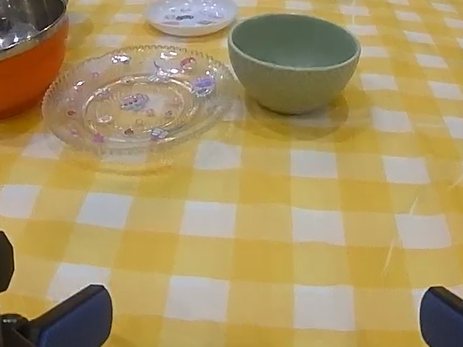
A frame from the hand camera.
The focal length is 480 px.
From the camera's view, to reach the white painted plate at column 184, row 15, which way must the green ceramic bowl at column 302, row 56 travel horizontally? Return JSON.
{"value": "left"}
relative to the camera, is the green ceramic bowl at column 302, row 56 farther or closer than the yellow checked cloth at column 266, row 268? Return JSON.
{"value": "farther"}
To get to the yellow checked cloth at column 266, row 268, must the white painted plate at column 184, row 15 move right or left in the picture? Return JSON.
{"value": "right"}
Is the green ceramic bowl at column 302, row 56 broader than 4 centimetres? Return JSON.
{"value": true}
